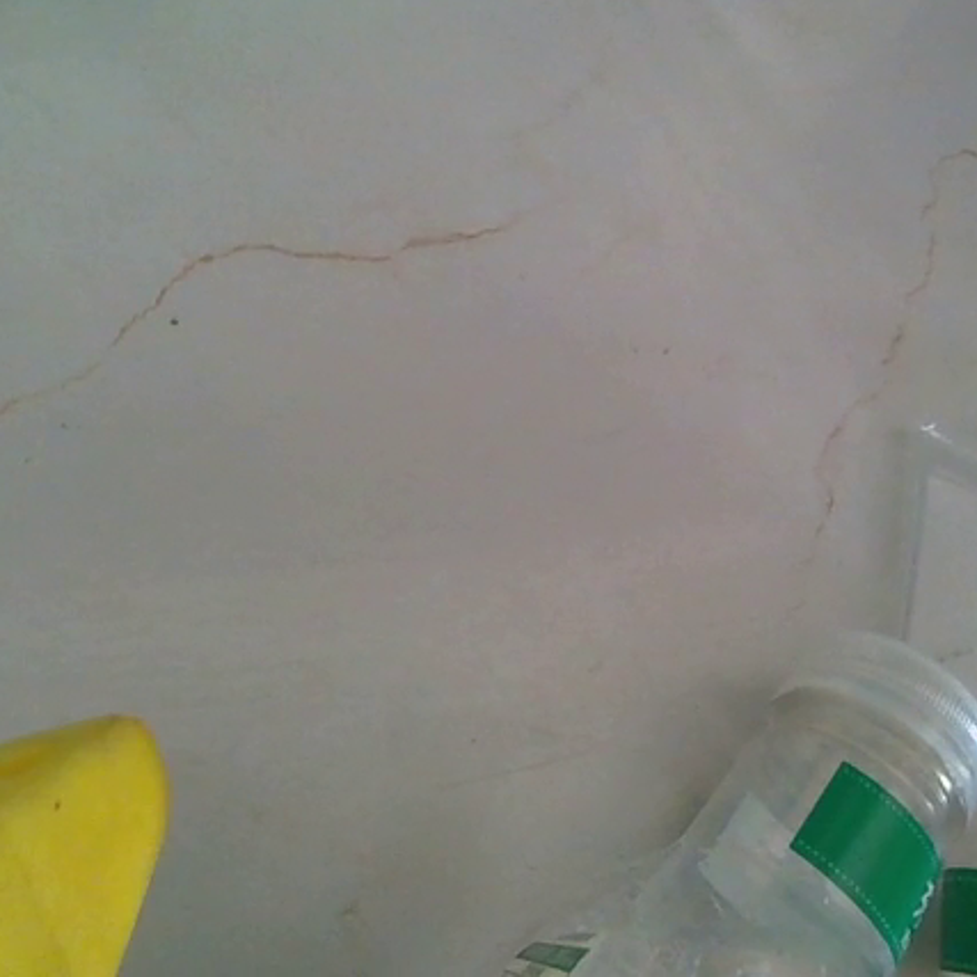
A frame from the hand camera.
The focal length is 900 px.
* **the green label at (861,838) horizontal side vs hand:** right
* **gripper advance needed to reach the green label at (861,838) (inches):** 1.3
